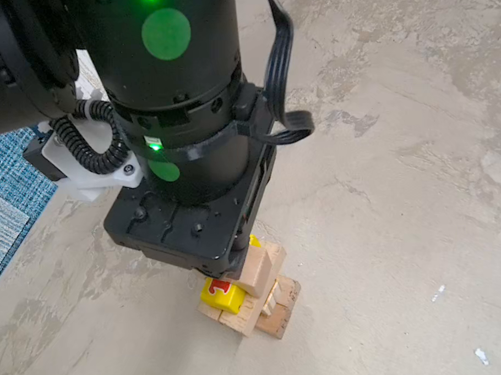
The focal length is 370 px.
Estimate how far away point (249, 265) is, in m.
0.278
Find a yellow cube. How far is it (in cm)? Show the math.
Pixel: (221, 294)
Edge pixels: (203, 288), (242, 301)
Size in pixels = √((242 − 203)² + (301 − 288)²) = 41 px
Real size ≈ 3.3 cm
Distance = focal length × real size ÷ size in pixels = 370 × 3.3 ÷ 41 = 29.8 cm
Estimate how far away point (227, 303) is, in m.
0.285
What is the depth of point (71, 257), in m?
0.511
